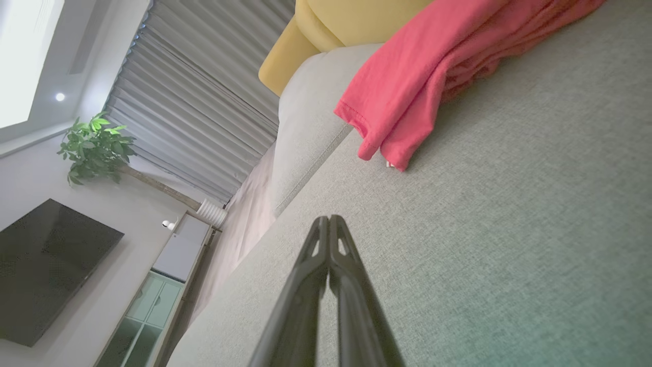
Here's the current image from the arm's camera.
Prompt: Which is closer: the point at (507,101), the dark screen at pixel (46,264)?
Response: The point at (507,101) is closer.

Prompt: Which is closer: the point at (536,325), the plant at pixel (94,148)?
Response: The point at (536,325) is closer.

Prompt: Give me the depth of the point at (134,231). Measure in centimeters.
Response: The camera is 272.6 cm from the point at (134,231).

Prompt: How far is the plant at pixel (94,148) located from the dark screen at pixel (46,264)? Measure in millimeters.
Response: It's about 1407 mm.

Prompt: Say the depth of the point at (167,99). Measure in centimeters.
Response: Around 334.5 cm.

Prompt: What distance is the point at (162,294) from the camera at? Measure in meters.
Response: The depth is 2.105 m.

